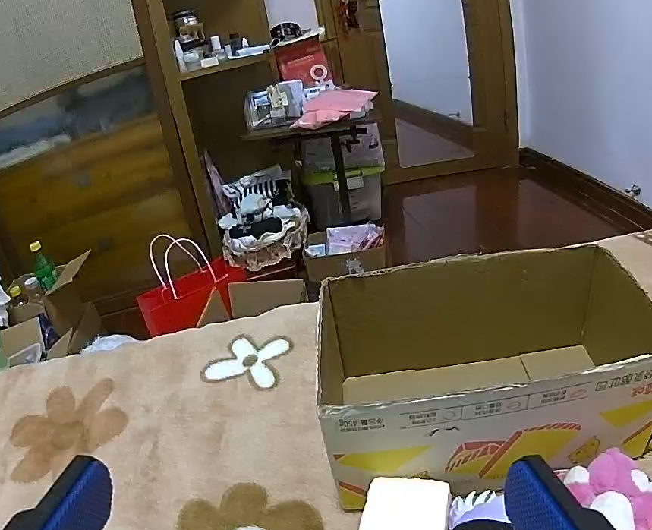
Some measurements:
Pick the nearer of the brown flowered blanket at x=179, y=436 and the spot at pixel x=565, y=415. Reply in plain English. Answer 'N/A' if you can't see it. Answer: The spot at pixel x=565, y=415 is nearer.
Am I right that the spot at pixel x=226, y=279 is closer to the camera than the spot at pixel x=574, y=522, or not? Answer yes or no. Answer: No
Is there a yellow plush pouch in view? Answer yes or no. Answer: No
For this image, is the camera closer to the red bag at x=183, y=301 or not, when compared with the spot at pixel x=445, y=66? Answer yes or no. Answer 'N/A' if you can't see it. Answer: Yes
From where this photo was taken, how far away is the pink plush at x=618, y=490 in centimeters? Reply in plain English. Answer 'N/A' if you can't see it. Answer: Maybe 21.6 cm.
